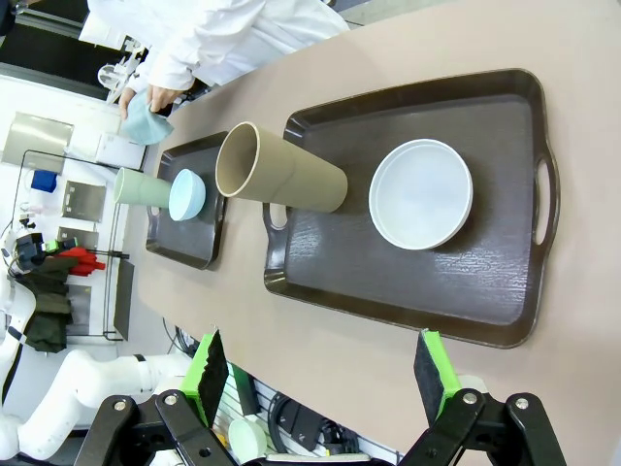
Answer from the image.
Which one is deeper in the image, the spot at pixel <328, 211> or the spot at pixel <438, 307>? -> spot at pixel <328, 211>
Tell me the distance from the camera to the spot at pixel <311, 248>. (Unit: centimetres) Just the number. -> 57.1
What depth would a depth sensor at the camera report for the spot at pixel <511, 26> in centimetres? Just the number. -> 31.5
